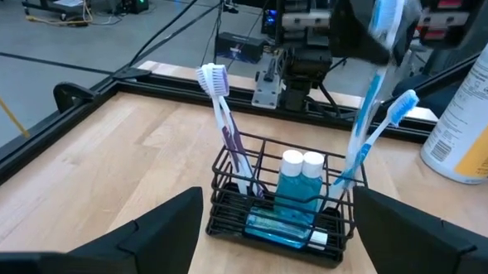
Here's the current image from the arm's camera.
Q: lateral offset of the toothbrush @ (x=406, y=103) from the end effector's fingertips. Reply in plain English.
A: To be in line with the toothbrush @ (x=406, y=103), the fingertips should slide 14.1 centimetres to the right.
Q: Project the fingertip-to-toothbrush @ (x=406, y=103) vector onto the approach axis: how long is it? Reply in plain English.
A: Moving straight along its axis, the tool tip reaches the level of the toothbrush @ (x=406, y=103) after 16.3 centimetres.
